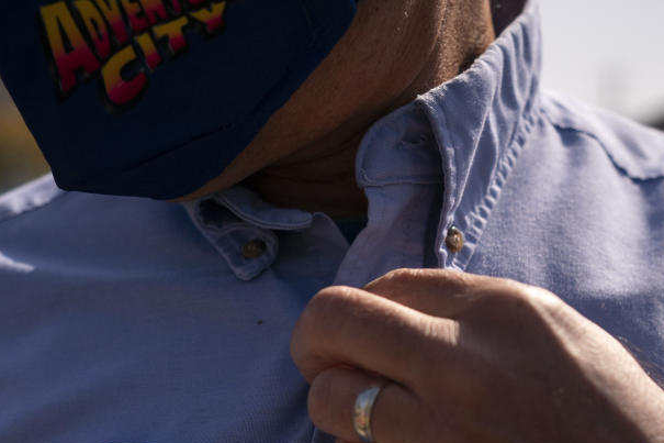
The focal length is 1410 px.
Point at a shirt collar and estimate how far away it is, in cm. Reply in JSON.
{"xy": [418, 146], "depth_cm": 62.2}
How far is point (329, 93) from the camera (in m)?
0.598
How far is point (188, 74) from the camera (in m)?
0.568
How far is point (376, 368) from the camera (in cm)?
51.2
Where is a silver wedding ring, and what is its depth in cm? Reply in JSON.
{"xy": [366, 412], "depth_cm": 51.3}
